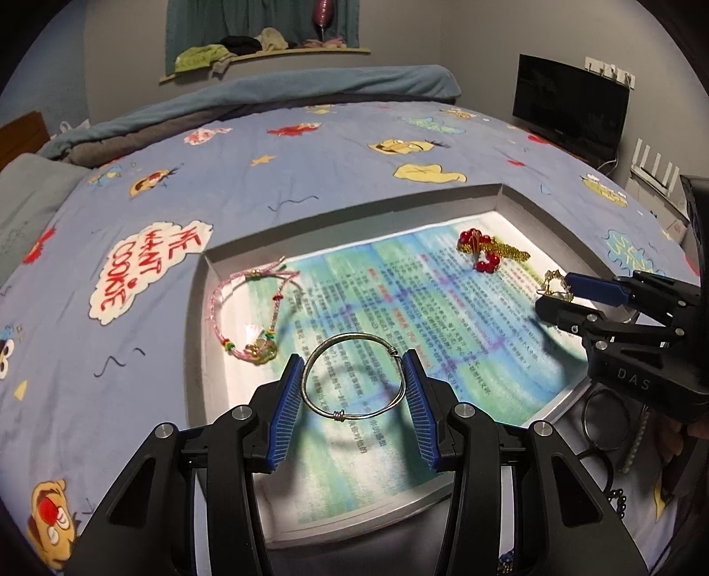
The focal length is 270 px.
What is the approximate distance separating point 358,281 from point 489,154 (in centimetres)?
42.2

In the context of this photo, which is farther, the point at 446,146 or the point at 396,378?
the point at 446,146

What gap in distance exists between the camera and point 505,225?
243 millimetres

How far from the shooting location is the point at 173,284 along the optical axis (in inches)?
7.83

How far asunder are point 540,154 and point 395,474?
702 millimetres

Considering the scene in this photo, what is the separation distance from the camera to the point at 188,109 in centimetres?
65.4

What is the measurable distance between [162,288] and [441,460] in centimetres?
23.9

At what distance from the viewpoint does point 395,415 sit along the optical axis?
5.12 inches

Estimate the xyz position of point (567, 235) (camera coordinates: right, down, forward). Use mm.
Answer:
(192, -51, 187)

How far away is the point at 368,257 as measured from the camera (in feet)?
0.70

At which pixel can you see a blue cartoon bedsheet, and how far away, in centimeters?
[310, 164], 37.0 centimeters

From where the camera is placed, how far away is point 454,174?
0.34 meters

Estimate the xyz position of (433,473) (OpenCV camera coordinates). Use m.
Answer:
(0.037, 0.086, 0.105)

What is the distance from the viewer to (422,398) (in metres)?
0.08

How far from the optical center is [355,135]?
0.48 m

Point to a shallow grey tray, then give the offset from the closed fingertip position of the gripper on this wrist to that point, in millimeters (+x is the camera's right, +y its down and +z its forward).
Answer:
(355, 208), offset (1, -100, 77)

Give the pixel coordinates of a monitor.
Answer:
[572, 107]

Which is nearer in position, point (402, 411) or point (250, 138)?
point (402, 411)

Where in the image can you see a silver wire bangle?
(310, 390)

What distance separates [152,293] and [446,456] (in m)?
0.24

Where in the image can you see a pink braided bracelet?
[242,310]

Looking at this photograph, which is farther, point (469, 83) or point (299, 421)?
point (469, 83)
